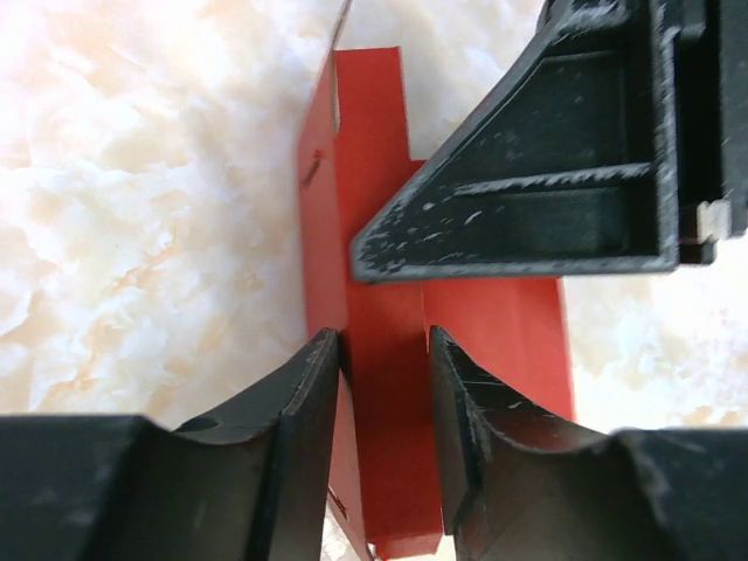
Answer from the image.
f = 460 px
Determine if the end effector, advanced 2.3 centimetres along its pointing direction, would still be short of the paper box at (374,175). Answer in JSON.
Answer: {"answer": true}
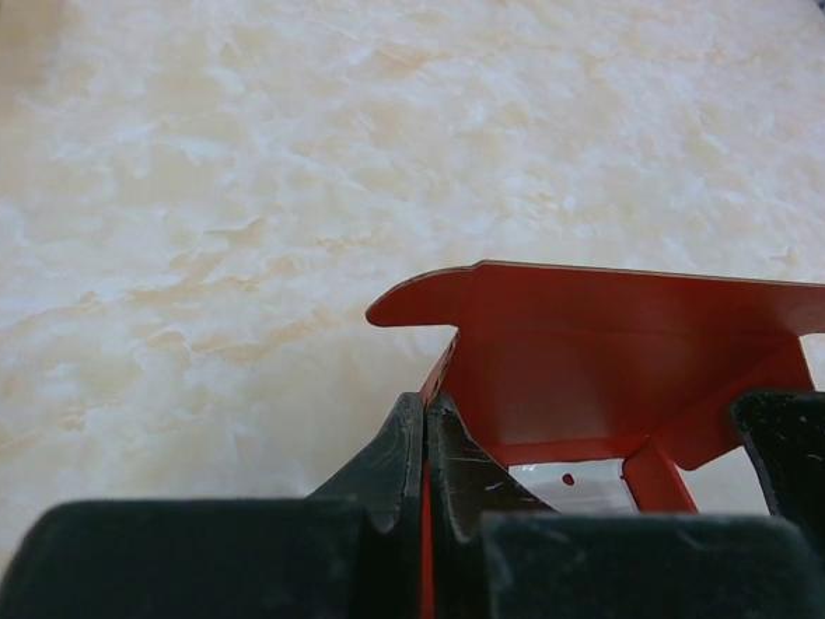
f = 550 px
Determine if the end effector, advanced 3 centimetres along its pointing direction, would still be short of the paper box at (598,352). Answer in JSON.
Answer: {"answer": false}
